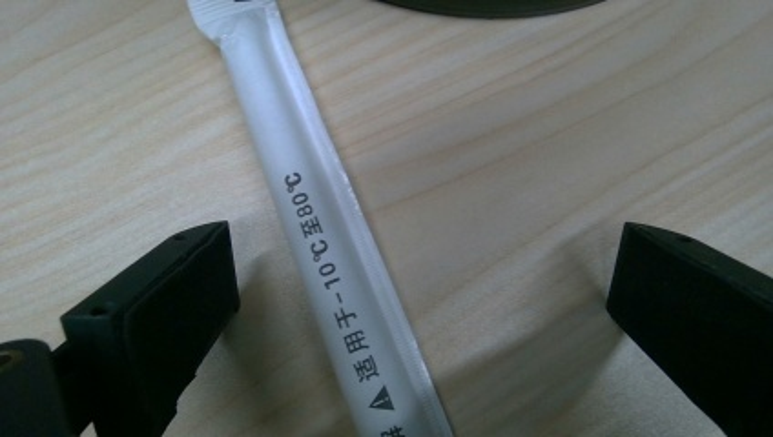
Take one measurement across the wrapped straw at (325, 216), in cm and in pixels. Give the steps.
Actual size ≈ 1.9 cm
Endpoints: (287, 232), (358, 203)
Size in the image = √((358 - 287)² + (232 - 203)²) = 77 px
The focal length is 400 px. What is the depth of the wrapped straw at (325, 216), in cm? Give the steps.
Depth = focal length × actual size / size in the image = 400 × 1.9 / 77 = 9.9 cm
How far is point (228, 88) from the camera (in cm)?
11.7
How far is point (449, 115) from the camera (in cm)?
11.4
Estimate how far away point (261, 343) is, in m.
0.10
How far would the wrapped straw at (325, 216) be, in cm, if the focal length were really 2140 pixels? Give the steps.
Depth = focal length × actual size / size in the image = 2140 × 1.9 / 77 = 52.8 cm
